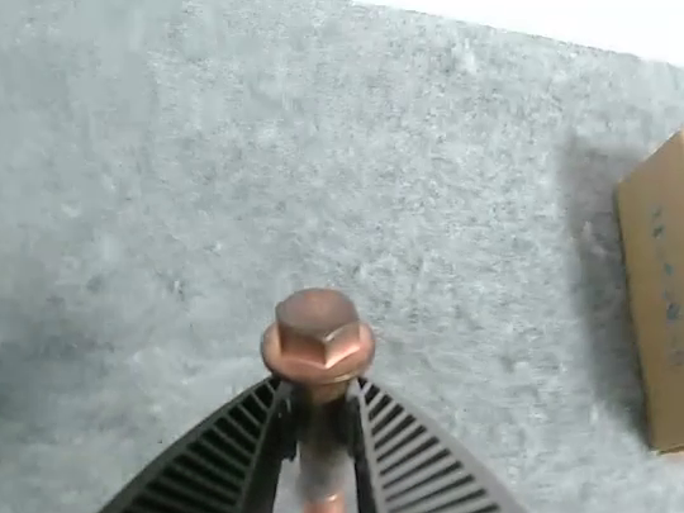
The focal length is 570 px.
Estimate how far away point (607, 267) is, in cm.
30.5
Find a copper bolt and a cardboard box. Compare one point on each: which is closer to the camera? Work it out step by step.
Copper bolt: pixel (317, 346), depth ≈ 10.2 cm
Cardboard box: pixel (674, 199), depth ≈ 28.0 cm
Compare the depths: 10.2 < 28.0
Answer: copper bolt
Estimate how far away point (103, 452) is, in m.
0.206
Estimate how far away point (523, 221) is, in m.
0.304
